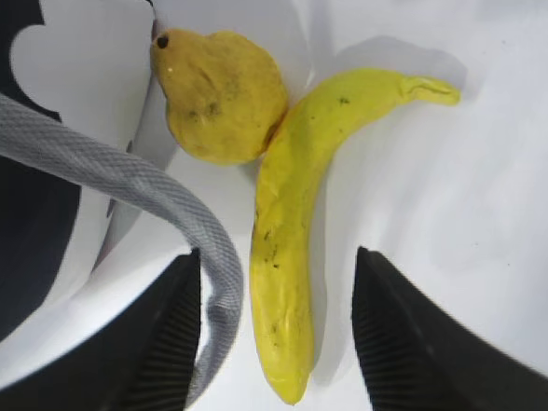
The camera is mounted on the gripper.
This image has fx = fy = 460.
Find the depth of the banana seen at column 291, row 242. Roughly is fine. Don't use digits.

Ten inches.

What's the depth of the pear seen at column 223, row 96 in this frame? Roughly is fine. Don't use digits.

Nine inches.

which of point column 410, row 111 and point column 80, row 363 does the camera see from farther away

Point column 410, row 111.

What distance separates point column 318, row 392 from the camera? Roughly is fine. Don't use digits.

Eleven inches.

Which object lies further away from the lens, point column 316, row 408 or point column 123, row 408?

Point column 316, row 408.

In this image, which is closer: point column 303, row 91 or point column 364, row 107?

Point column 364, row 107.

